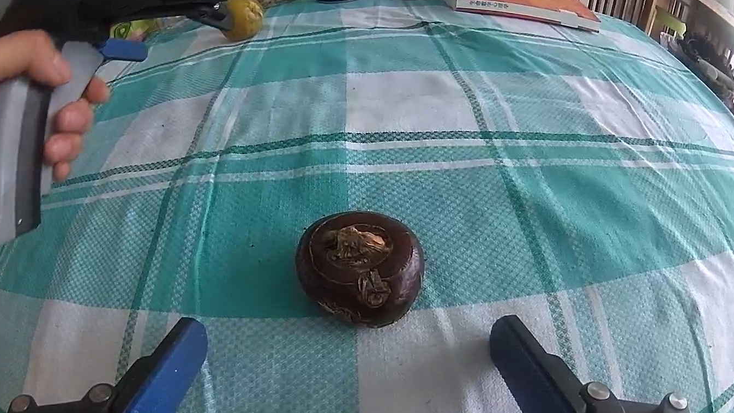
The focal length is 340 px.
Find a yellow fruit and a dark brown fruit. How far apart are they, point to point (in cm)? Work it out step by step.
Yellow fruit: pixel (245, 11), depth ≈ 26.9 cm
Dark brown fruit: pixel (360, 265), depth ≈ 10.8 cm
Offset across the image ≈ 24.2 cm
Depth offset = 26.9 - 10.8 = 16.1 cm
Distance = √(offset across the image² + depth offset²) = √(24.2² + 16.1²) = 29.1 cm
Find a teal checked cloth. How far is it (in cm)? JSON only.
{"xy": [572, 184], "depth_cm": 14.6}
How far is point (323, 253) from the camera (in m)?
0.113
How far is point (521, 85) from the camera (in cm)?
20.2
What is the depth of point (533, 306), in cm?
11.2
